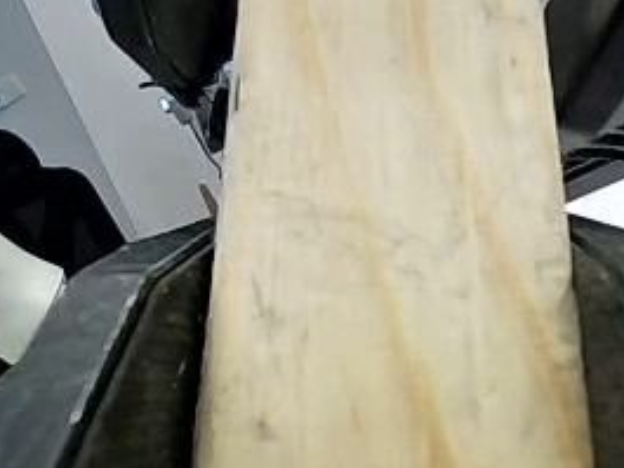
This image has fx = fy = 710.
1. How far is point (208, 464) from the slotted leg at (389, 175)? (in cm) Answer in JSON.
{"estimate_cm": 3.5}
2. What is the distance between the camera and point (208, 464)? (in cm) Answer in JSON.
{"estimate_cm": 7.3}
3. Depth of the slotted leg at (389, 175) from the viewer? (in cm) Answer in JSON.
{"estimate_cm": 8.1}
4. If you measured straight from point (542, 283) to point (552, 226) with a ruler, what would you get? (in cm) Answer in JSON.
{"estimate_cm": 0.7}
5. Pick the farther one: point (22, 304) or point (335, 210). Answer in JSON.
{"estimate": "point (22, 304)"}
